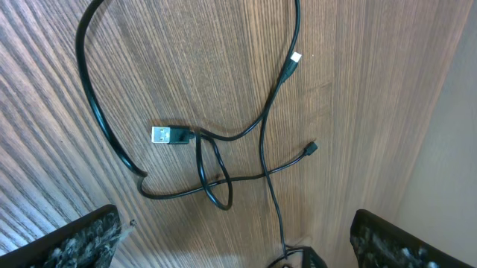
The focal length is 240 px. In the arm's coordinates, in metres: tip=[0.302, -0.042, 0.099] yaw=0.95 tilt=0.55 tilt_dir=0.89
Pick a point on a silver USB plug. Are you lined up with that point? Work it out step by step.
Silver USB plug: at (168, 134)
Going straight down, the gripper lands at: (158, 118)
Offset right in the picture: about 0.004 m
Offset up in the picture: about -0.013 m
Picture right, in the arm's axes = (cos(yaw), sin(yaw)) = (cos(0.95), sin(0.95)) = (0.582, 0.813)
Picture up, in the arm's axes = (-sin(yaw), cos(yaw)) = (-0.813, 0.582)
Move = offset right * picture right + offset up * picture up = 0.004 * (0.582, 0.813) + (-0.013) * (-0.813, 0.582) = (0.013, -0.004) m
Target = tip + move = (0.302, -0.042) + (0.013, -0.004) = (0.315, -0.046) m
Distance to move = sqrt(0.013^2 + (-0.004)^2) = 0.014 m
Lined up (within 0.02 m)? 0.014 < 0.02, so yes
